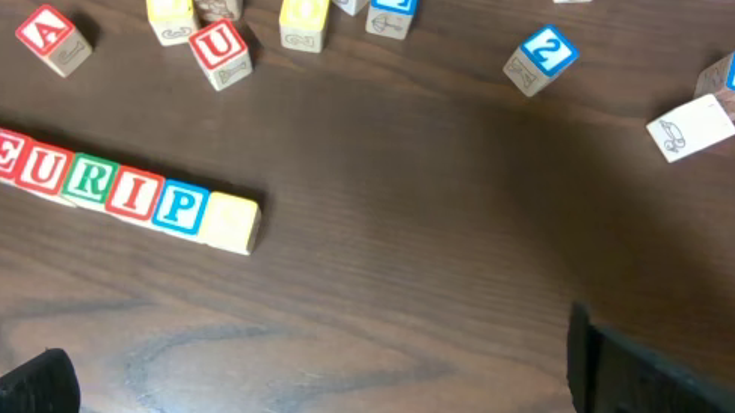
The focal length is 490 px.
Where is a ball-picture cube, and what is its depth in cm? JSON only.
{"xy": [547, 55], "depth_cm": 32.2}
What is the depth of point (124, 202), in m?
0.294
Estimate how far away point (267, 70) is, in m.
0.350
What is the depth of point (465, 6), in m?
0.364
